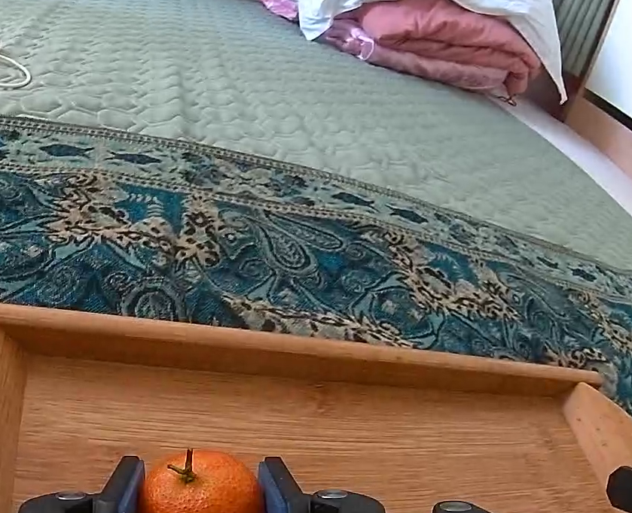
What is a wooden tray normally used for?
Carrying or serving items.
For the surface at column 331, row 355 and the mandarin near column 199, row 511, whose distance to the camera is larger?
surface at column 331, row 355
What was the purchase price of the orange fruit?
The purchase price cannot be determined from the photo.
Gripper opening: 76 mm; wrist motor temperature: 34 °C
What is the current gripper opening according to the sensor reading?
The gripper opening is 76 mm.
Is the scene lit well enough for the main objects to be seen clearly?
Yes, the scene is lit well enough for the main objects to be seen clearly.
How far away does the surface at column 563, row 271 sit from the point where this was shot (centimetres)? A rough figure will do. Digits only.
53
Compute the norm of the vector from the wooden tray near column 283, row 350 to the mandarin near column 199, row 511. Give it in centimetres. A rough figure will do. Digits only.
13
